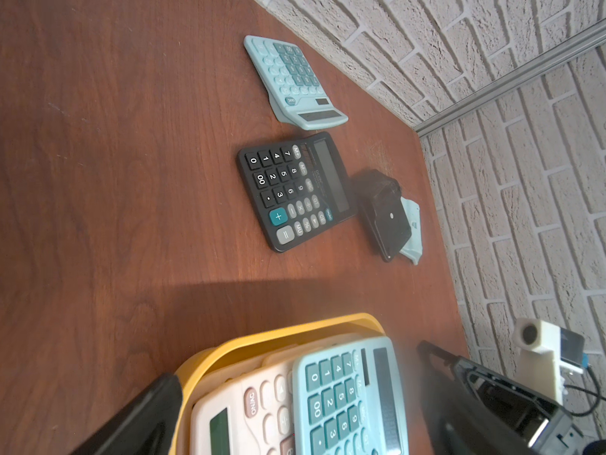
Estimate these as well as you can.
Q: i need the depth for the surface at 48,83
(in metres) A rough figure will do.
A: around 0.19 metres
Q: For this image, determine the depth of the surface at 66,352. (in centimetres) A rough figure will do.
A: around 16 centimetres
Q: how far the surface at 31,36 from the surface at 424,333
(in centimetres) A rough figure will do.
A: around 64 centimetres
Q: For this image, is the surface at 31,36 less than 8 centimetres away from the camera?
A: nope
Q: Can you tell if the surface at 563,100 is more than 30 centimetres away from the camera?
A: yep
